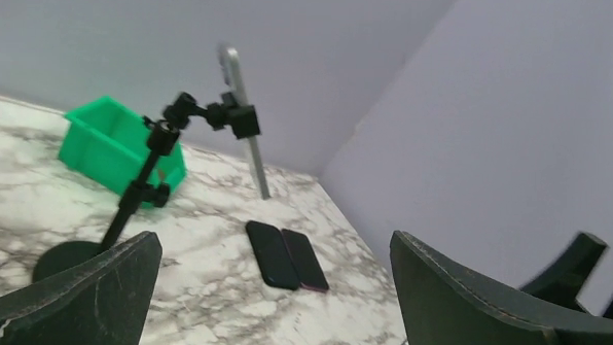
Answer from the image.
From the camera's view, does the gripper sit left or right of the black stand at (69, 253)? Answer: right
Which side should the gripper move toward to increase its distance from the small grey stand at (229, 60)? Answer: right
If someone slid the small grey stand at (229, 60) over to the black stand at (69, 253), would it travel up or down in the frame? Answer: down
